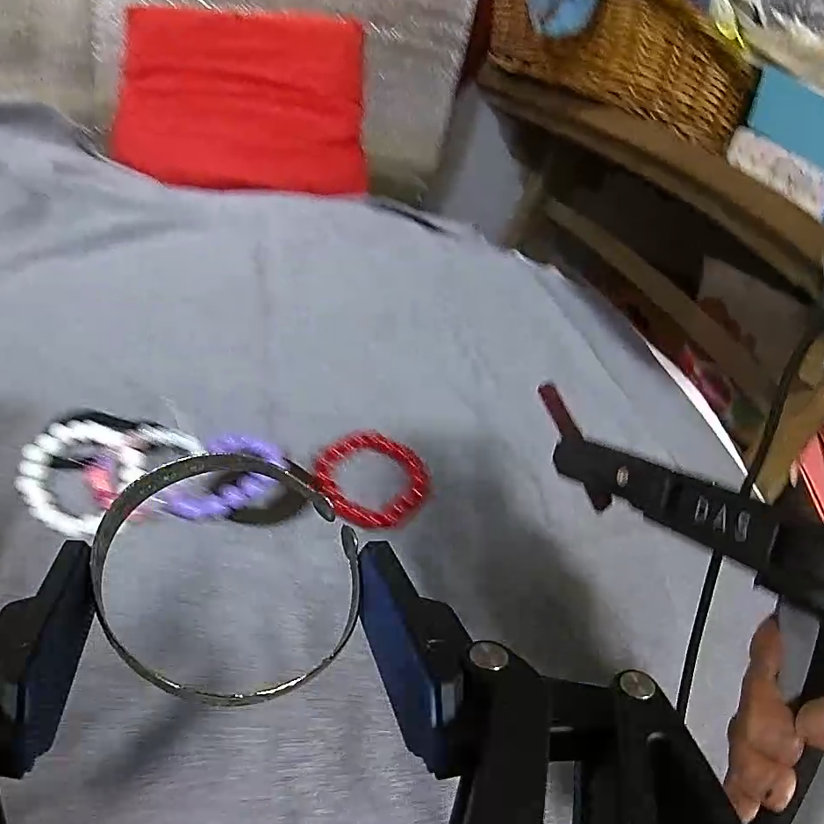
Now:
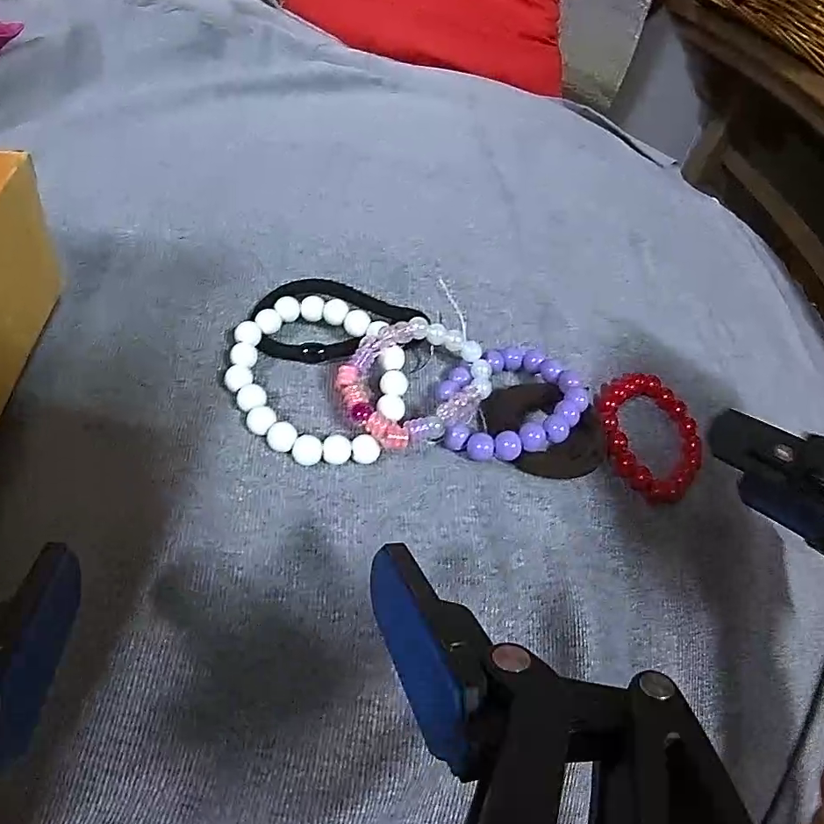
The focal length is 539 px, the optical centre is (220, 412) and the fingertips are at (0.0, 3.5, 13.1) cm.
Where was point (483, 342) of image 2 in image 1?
[206, 435]
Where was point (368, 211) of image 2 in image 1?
[139, 345]
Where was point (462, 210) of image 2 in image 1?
[221, 330]
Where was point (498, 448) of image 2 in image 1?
[208, 509]
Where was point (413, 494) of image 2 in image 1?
[146, 551]
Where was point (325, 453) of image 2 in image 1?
[83, 528]
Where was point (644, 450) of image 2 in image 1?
[364, 491]
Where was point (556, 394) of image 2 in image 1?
[266, 464]
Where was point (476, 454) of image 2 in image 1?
[195, 516]
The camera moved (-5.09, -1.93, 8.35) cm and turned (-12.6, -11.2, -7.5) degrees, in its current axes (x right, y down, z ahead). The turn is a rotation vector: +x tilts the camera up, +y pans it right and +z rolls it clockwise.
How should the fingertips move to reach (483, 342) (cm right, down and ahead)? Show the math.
Match in image 1: (206, 435)
Lens distortion: too large to triangulate
Estimated depth ≈ 19.7 cm
Right of the camera ≈ 10.6 cm
Down from the camera ≈ -2.8 cm
Offset = (right, down, depth) − fingertips = (10.6, -2.8, 19.7) − (0.0, 3.5, 13.1) = (10.6, -6.3, 6.6) cm
Between the fingers? no
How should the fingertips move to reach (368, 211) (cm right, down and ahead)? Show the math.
Match in image 1: (139, 345)
Lens distortion: too large to triangulate
Estimated depth ≈ 24.7 cm
Right of the camera ≈ 7.3 cm
Down from the camera ≈ -10.0 cm
Offset = (right, down, depth) − fingertips = (7.3, -10.0, 24.7) − (0.0, 3.5, 13.1) = (7.3, -13.5, 11.6) cm
Between the fingers? no
